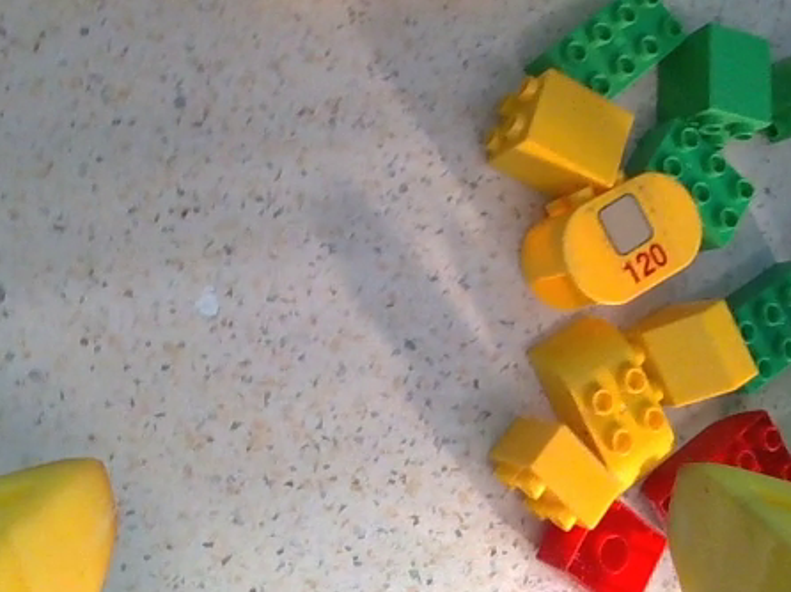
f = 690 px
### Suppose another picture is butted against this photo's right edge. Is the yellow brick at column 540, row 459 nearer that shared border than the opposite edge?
yes

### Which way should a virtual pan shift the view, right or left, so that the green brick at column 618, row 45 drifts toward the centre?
right

